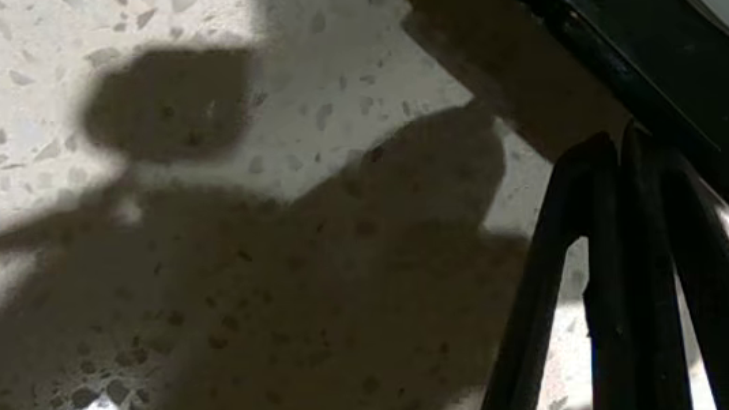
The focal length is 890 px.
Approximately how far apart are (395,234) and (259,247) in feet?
0.087

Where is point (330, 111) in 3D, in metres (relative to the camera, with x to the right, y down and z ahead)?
(-0.006, -0.018, 0.174)

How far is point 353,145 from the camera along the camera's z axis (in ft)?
0.579

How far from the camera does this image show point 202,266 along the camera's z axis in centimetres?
18.4

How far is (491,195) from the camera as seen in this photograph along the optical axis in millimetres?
179

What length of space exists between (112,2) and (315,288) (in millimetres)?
65

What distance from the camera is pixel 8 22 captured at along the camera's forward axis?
171 mm

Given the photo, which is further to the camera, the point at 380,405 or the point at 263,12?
the point at 380,405

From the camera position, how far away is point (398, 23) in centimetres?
16.9

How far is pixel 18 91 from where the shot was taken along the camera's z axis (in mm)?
174

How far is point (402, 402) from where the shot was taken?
193mm

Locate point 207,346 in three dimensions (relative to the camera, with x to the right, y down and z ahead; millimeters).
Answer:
(-30, 29, 189)

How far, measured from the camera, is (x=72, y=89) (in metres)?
0.174

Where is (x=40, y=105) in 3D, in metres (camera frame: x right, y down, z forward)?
(-0.057, -0.018, 0.175)

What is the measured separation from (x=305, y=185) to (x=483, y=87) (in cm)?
3.9

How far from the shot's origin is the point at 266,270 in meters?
0.184

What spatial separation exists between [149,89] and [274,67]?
0.074 ft

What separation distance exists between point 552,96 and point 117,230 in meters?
0.087

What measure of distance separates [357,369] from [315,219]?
34 millimetres
